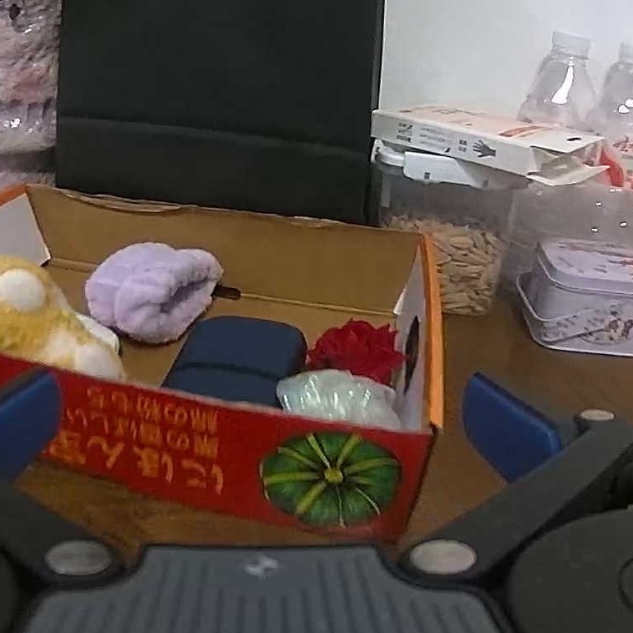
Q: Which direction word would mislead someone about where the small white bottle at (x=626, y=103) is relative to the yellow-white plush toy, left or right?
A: left
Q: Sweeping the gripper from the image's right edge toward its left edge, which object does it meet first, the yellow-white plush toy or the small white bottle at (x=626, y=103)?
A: the small white bottle
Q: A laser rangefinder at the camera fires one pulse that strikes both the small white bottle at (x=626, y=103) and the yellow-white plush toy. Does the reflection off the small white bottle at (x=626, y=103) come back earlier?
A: no
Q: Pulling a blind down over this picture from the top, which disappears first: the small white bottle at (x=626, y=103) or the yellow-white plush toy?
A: the small white bottle
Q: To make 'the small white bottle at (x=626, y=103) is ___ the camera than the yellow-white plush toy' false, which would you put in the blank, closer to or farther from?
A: closer to
